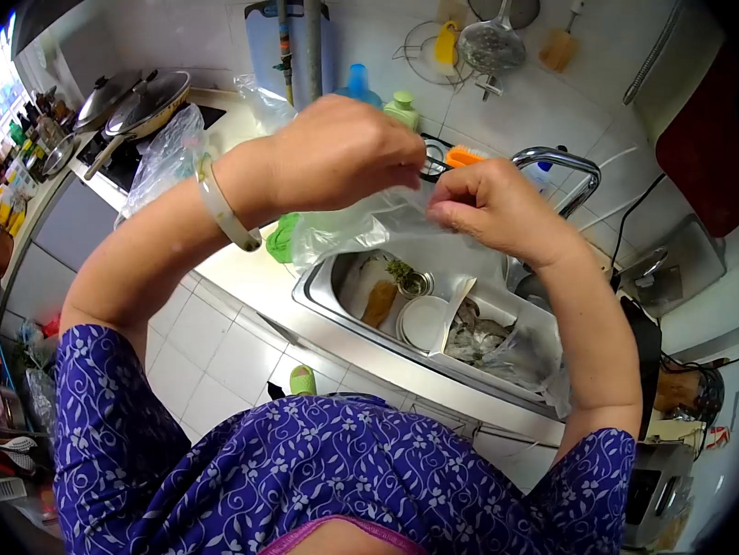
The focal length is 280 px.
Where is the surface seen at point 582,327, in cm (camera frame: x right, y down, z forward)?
(18.0, 4.3, 18.8)

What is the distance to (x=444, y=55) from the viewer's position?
0.41 meters

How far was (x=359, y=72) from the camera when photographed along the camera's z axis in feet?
1.62

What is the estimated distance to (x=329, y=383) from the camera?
1.20 m

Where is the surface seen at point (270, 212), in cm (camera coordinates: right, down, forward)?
(-6.4, -4.2, 17.3)

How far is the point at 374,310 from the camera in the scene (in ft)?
2.39

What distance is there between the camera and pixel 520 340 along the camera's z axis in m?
0.48

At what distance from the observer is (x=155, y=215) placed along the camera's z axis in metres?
0.14

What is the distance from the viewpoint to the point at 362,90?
523 millimetres

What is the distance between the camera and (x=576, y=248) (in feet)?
0.56

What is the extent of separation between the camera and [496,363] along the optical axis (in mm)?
459

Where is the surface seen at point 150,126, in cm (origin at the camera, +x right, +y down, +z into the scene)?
(-60.4, -41.4, 52.1)
